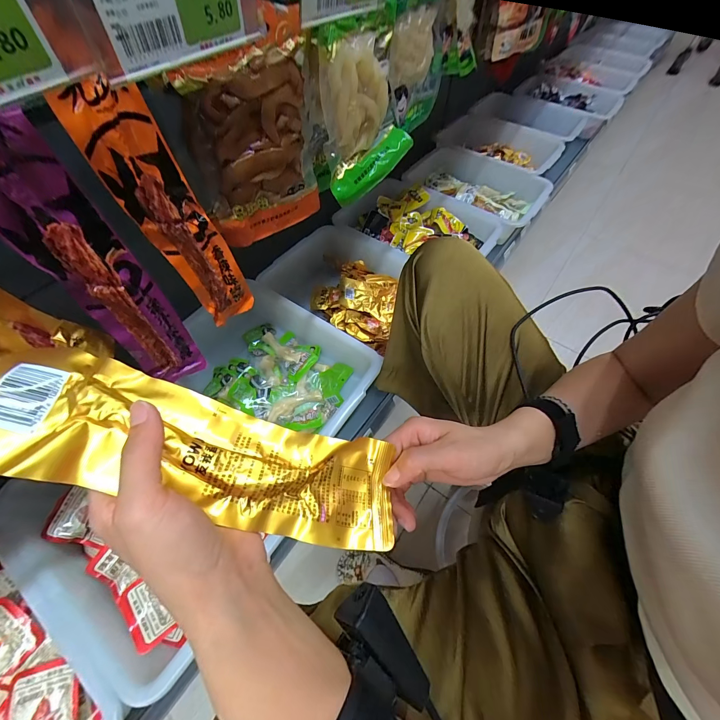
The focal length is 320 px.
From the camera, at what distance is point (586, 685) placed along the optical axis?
27.4 centimetres

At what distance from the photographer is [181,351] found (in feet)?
1.405

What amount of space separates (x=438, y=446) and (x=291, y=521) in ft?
0.387

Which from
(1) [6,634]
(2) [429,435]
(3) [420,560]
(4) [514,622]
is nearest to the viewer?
(2) [429,435]

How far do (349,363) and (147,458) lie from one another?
0.524 metres

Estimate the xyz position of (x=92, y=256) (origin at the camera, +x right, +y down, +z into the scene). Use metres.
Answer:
(-0.245, -0.094, 0.293)

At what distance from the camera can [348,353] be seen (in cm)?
66.7

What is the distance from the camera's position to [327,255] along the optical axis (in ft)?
2.678

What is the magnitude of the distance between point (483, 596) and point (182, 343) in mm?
456

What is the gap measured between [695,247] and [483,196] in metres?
0.799

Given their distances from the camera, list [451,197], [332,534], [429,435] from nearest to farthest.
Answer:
[332,534] → [429,435] → [451,197]

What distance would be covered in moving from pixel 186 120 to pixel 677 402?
1.686 feet

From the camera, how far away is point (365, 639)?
0.665 ft

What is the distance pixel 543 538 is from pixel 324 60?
0.577 meters

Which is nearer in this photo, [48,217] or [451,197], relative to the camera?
[48,217]

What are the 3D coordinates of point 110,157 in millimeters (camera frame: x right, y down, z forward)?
(-219, -178, 282)

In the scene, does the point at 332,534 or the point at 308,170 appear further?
the point at 308,170

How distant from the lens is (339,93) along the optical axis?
393 mm

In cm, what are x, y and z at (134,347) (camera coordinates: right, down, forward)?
(-26.2, -1.5, 37.2)

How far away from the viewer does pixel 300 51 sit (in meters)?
0.336

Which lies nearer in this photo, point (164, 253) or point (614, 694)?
point (614, 694)

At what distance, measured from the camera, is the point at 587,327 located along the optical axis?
3.074 feet

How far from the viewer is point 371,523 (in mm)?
230
